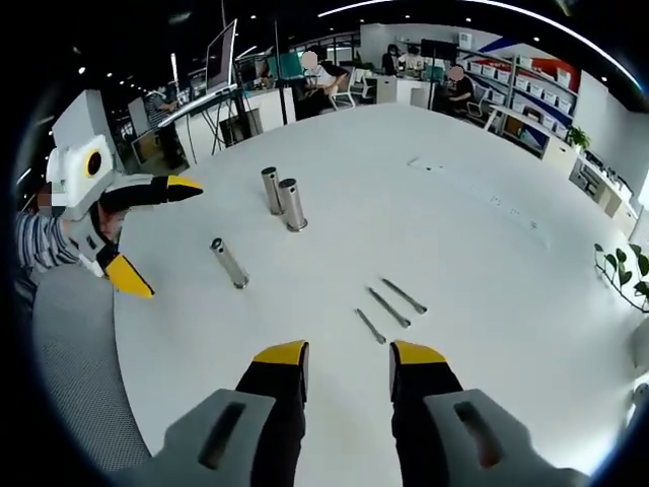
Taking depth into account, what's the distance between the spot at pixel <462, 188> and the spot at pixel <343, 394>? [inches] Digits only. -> 13.7
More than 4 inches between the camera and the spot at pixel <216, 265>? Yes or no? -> Yes.
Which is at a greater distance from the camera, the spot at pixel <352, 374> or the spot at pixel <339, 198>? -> spot at pixel <339, 198>
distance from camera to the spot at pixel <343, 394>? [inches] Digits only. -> 5.4
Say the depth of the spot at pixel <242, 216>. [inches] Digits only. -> 11.1
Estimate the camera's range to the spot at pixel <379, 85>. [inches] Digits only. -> 102.7
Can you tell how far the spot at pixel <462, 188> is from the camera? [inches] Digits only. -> 12.3
